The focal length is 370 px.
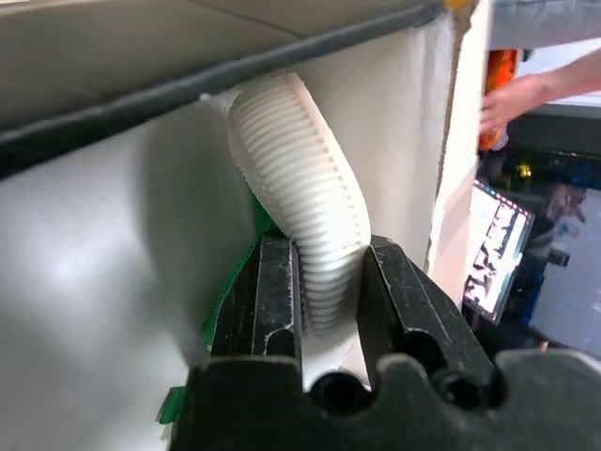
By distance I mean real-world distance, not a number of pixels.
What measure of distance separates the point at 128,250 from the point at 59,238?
0.02 metres

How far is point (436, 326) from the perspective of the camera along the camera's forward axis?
6.4cm

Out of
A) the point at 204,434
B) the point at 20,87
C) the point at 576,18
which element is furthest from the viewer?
the point at 576,18

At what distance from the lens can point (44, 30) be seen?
0.286 ft

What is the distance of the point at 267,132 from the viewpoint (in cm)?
7.7

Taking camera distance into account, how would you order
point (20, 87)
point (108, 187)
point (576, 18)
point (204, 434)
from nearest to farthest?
point (204, 434)
point (20, 87)
point (108, 187)
point (576, 18)

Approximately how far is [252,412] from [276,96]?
59mm

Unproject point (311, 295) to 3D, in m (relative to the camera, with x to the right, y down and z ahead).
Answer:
(0.003, 0.015, 0.083)

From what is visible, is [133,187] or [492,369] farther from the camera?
[133,187]

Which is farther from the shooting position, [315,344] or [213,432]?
[315,344]

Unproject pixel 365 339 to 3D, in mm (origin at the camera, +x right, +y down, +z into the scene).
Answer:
(15, 24, 78)

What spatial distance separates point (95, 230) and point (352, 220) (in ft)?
0.24

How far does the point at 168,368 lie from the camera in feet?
0.45

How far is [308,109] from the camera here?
7.7 centimetres

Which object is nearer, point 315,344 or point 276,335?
point 276,335

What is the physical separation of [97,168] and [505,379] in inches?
4.13

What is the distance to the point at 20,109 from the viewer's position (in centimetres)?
6.5

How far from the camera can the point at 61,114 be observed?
65 mm

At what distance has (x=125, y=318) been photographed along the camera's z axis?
11.7cm

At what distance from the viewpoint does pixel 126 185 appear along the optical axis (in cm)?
10.5

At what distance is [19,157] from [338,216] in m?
0.06

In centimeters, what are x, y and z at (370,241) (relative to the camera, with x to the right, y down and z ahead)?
(1.7, 0.3, 8.4)

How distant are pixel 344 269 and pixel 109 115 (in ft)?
0.18
